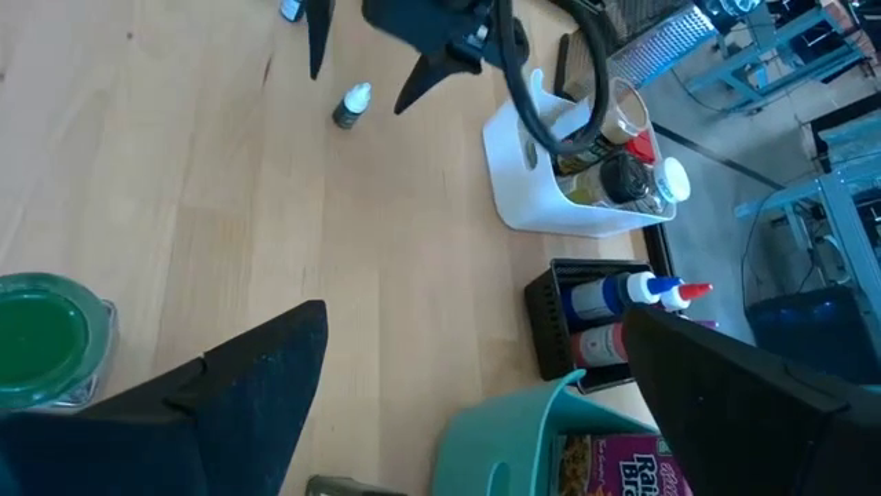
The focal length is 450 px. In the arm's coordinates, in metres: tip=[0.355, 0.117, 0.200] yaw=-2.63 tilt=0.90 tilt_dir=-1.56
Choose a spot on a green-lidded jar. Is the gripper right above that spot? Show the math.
Green-lidded jar: pixel (41, 346)
Going straight down, the gripper lands at: (274, 389)
Gap right in the image ≈ -0.100 m
Gap up in the image ≈ 0.000 m
Image right, in the arm's axes = (cos(yaw), sin(yaw)) = (cos(-2.63), sin(-2.63)) = (-0.872, -0.490)
Image up, in the arm's axes = (-sin(yaw), cos(yaw)) = (0.490, -0.872)
Move = gap right × image right + gap up × image up = -0.100 × (-0.872, -0.490) + 0.000 × (0.490, -0.872) = (0.087, 0.049) m
Goal = tip + move = (0.355, 0.117) + (0.087, 0.049) = (0.442, 0.166) m
Length of the move = √(0.087² + 0.049²) = 0.100 m
Lined up (within 0.02 m)? 0.100 ≥ 0.02, so no
